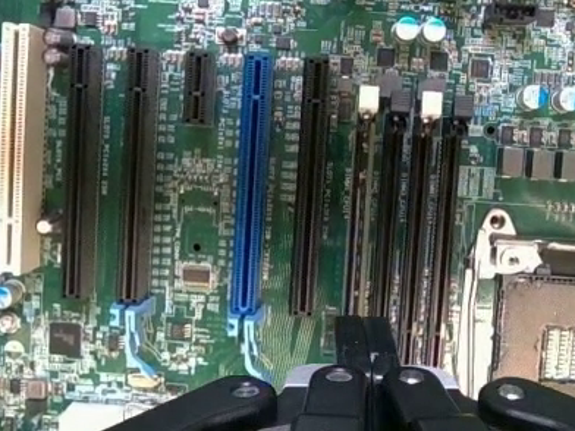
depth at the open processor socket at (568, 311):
0.206 m
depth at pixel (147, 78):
0.199 m
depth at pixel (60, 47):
0.201 m
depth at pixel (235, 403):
0.102 m
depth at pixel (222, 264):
0.215 m
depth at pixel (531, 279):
0.205 m
